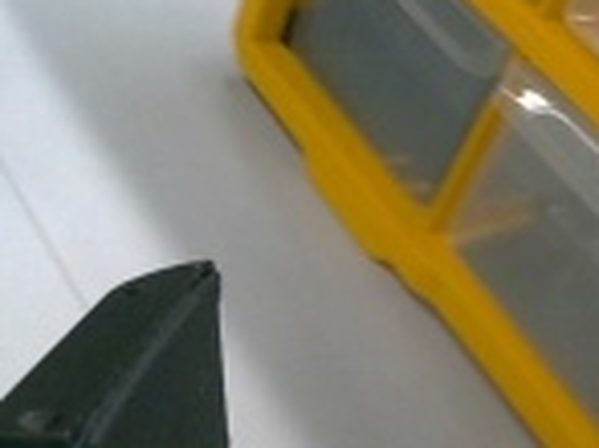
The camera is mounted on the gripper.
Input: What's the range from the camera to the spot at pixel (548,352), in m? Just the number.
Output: 0.296
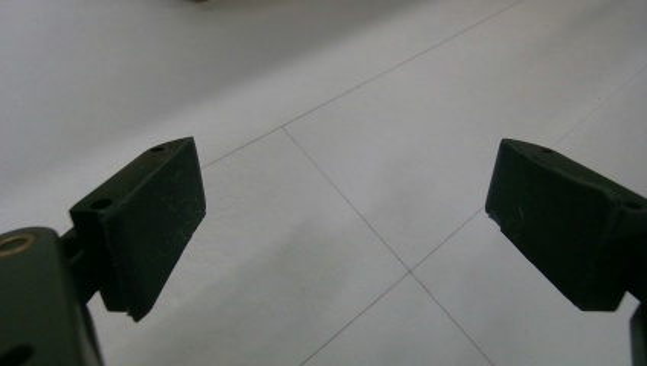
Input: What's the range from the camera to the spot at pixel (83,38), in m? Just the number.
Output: 0.192
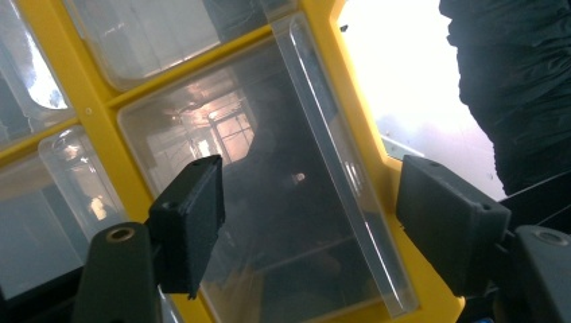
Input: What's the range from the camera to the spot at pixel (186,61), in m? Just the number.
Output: 0.113
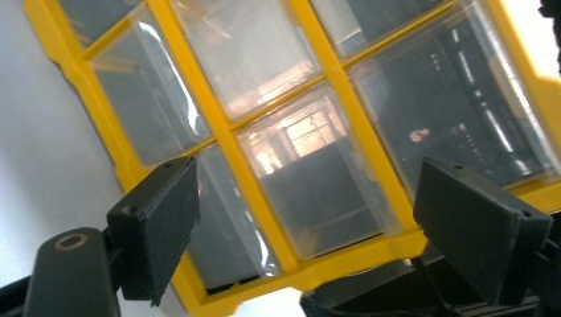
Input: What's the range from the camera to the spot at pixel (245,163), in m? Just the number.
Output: 0.221
